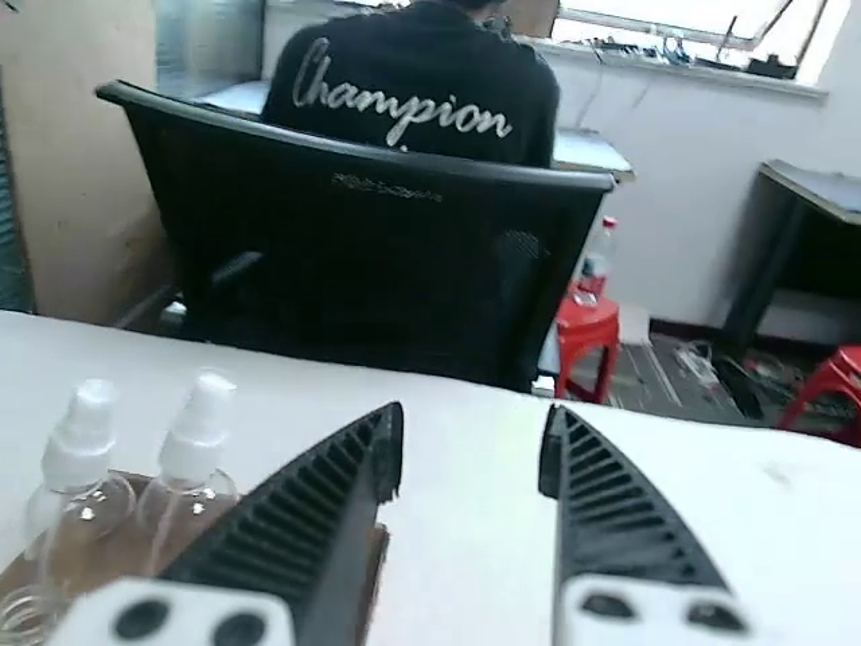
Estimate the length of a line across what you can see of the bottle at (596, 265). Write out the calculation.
Physical size ≈ 20.9 cm
Opposite edges: (584, 304), (612, 219)
Size in the image = √((612 - 584)² + (304 - 219)²) = 89 px
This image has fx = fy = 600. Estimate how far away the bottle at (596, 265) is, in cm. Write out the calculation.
Depth = focal length · physical size / size in the image = 600 · 20.9 / 89 = 140.9 cm
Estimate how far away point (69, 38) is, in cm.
104.9
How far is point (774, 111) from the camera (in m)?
1.888
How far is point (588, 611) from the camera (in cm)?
7.4
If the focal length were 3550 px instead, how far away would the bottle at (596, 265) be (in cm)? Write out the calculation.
Depth = focal length · physical size / size in the image = 3550 · 20.9 / 89 = 833.7 cm
